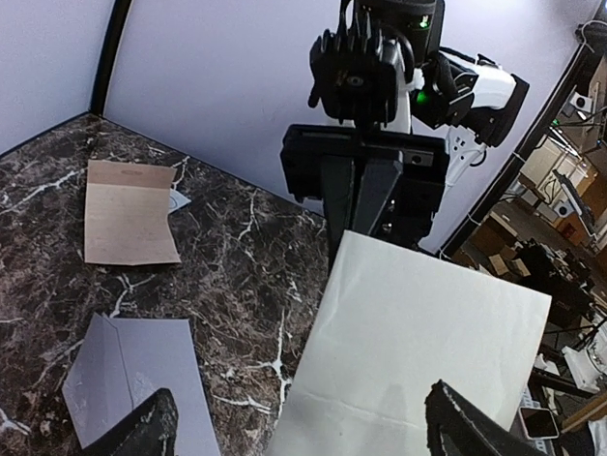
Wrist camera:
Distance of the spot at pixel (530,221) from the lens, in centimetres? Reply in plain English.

Along the camera's viewing axis, the spot at pixel (530,221) is 406.0 centimetres out.

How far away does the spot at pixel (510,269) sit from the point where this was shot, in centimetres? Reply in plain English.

The spot at pixel (510,269) sits 315.3 centimetres from the camera.

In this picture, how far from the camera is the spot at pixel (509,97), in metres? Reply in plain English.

From the viewpoint of this photo, the spot at pixel (509,97) is 0.392 metres away.

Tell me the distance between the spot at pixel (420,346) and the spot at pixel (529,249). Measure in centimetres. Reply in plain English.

Measured point to point, the spot at pixel (420,346) and the spot at pixel (529,249) are 388.5 centimetres apart.

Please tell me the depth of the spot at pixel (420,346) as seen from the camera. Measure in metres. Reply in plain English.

From the lens, the spot at pixel (420,346) is about 0.106 metres away.

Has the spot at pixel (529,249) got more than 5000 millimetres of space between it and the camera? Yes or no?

No

